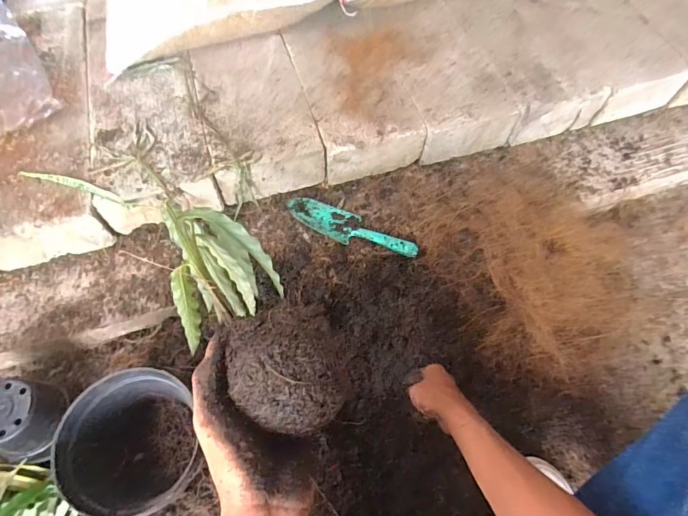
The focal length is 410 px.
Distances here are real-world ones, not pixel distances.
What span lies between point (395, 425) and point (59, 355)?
1.978 ft

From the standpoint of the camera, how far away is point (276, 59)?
877 mm

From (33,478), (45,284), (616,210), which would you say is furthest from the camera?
(616,210)

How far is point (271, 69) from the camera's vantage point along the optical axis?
33.93 inches

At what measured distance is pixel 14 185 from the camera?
0.721m

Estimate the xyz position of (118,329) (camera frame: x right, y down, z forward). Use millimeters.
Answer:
(-400, 127, 731)

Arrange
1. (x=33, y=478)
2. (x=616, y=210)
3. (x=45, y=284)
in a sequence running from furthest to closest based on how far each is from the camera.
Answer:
(x=616, y=210) → (x=45, y=284) → (x=33, y=478)

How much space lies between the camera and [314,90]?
0.830 m

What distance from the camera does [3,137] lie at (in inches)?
30.17

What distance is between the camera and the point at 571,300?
2.220ft

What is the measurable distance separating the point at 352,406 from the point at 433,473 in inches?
6.66

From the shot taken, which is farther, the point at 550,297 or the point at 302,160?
the point at 302,160

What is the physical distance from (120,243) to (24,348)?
0.232 meters

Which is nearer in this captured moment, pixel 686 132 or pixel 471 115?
pixel 471 115

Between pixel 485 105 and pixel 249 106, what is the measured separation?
466mm

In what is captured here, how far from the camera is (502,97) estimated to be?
0.820 metres

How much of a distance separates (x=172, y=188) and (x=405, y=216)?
0.430 metres

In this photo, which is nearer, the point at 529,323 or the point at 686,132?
the point at 529,323

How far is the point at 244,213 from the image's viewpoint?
2.653ft

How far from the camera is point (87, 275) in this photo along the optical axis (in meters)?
0.754

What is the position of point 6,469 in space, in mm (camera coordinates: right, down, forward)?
(-534, 334, 651)

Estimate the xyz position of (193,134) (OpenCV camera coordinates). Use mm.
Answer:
(-284, -233, 775)

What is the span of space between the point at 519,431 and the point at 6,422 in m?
0.776
